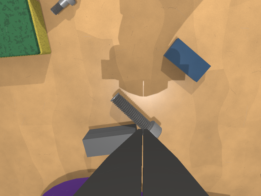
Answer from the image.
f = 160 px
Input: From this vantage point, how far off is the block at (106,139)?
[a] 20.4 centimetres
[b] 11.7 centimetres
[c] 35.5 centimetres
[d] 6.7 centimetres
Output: a
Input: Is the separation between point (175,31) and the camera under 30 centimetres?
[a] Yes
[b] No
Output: a
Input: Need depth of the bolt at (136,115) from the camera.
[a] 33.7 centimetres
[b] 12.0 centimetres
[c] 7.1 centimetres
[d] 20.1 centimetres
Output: d
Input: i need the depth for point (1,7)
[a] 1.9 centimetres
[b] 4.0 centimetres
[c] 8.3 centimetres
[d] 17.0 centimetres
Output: d
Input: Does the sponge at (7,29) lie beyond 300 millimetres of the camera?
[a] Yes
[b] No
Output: b
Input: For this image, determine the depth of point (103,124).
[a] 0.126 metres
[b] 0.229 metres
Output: b
